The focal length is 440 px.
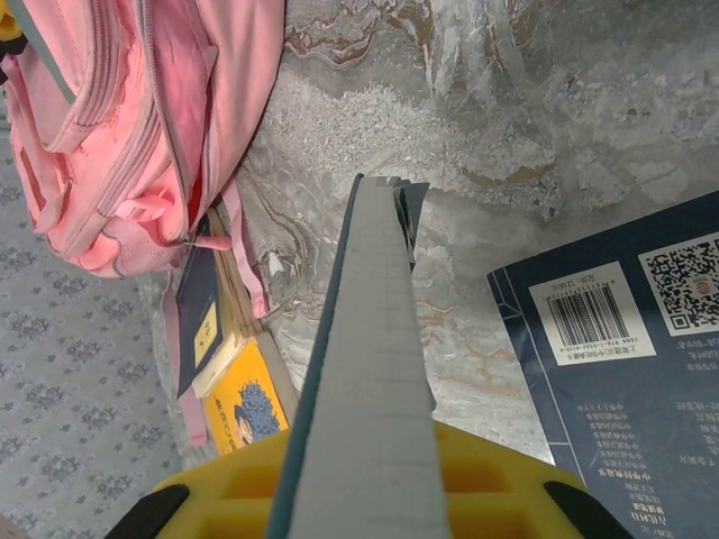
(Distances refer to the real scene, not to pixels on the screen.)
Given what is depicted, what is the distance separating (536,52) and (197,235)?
336 mm

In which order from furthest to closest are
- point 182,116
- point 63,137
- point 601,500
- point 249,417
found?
point 249,417, point 63,137, point 182,116, point 601,500

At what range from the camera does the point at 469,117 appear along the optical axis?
176 mm

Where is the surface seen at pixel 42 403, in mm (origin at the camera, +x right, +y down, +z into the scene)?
(-507, 213, 691)

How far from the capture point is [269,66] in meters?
0.272

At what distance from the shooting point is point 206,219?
15.95 inches

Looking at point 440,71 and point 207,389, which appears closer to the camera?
point 440,71

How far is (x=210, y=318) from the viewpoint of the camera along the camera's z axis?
0.385 meters

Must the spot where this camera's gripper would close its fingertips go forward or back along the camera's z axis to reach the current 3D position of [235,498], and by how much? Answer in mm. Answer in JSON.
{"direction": "back", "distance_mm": 26}

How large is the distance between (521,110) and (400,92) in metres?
0.065

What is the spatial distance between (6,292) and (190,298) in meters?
0.457

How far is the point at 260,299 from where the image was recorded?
357mm

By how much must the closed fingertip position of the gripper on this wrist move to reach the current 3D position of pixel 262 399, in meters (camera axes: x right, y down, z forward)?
(-0.082, 0.070, 0.264)

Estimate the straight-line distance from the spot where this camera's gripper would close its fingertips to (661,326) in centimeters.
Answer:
9.3

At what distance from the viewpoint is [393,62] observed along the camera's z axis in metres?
0.202

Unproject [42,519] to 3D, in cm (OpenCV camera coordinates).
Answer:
(-48.3, 37.8, 66.0)

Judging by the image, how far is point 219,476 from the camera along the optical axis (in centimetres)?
6.6

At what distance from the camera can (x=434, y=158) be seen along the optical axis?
194 millimetres

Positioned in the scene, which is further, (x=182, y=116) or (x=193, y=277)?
(x=193, y=277)

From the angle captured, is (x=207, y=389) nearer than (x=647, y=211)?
No

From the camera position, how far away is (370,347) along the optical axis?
2.54 inches

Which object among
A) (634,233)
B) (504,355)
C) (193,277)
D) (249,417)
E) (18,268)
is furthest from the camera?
(18,268)

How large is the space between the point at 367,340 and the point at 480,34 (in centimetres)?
14.8

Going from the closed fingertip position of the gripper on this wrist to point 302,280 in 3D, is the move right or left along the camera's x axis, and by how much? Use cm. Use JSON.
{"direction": "left", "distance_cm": 4.1}

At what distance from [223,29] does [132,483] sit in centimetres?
76.2

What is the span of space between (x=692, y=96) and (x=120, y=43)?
0.869ft

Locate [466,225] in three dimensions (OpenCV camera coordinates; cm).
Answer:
(4.5, -1.9, 18.6)
